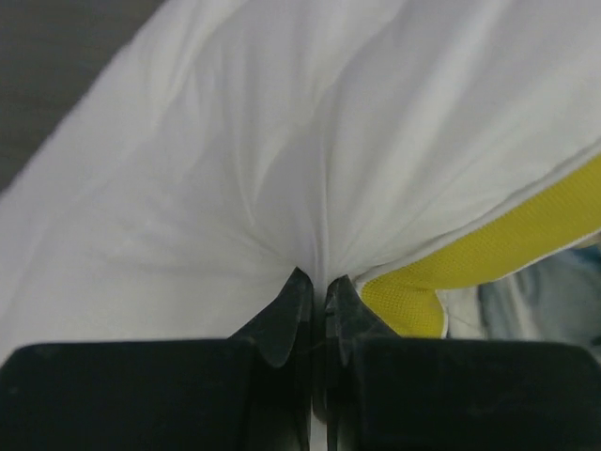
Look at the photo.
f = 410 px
Measure the straight-line distance from the surface at x=28, y=136 to the surface at x=100, y=55.
A) 96mm
B) 53mm
-> A
Is the surface at x=28, y=136 or the surface at x=480, y=423 the nearer one?
A) the surface at x=28, y=136
B) the surface at x=480, y=423
-> B
i need the depth for the surface at x=100, y=55
A) 377mm
B) 226mm
C) 1052mm
D) 630mm
-> A
From this vantage point, how far off is the surface at x=47, y=160?
A) 644mm
B) 343mm
-> B
Estimate how far from the lens the surface at x=578, y=302 is.
A) 2961mm
B) 1439mm
C) 699mm
D) 339mm
-> D
